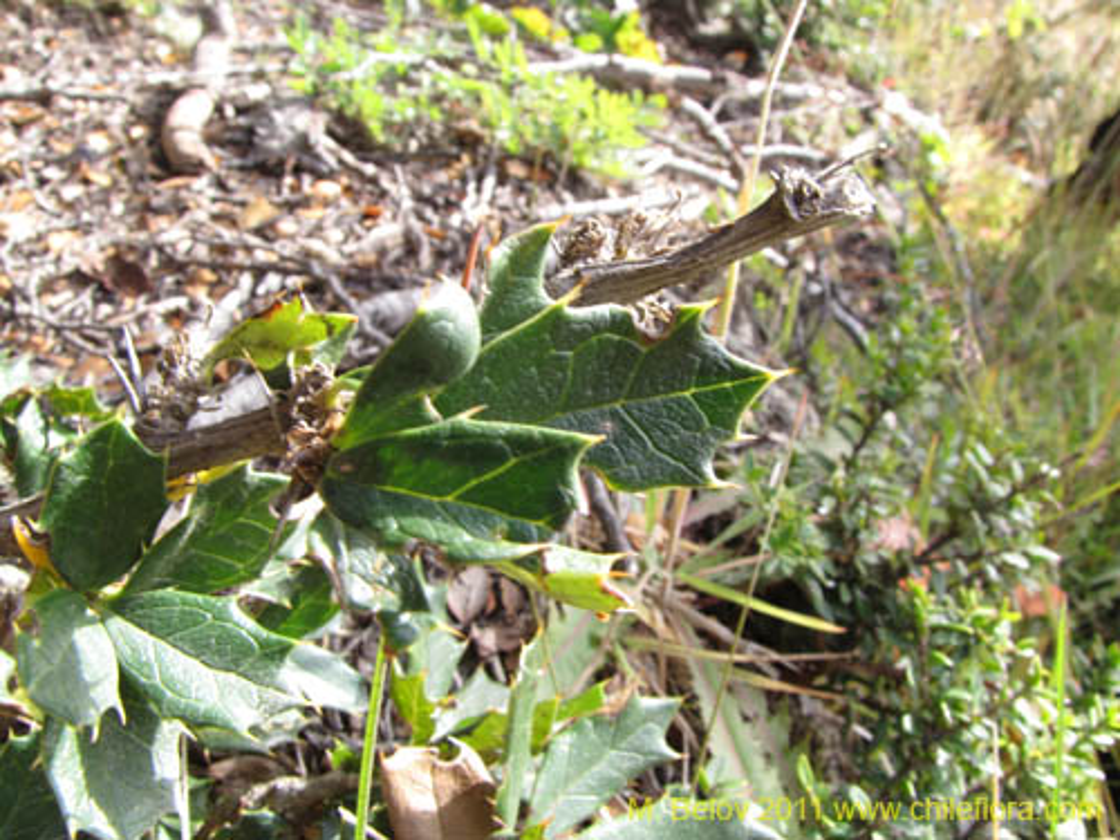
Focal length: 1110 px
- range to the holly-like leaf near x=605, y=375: 166 millimetres
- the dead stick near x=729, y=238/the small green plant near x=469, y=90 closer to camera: The dead stick
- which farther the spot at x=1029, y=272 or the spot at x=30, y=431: The spot at x=1029, y=272
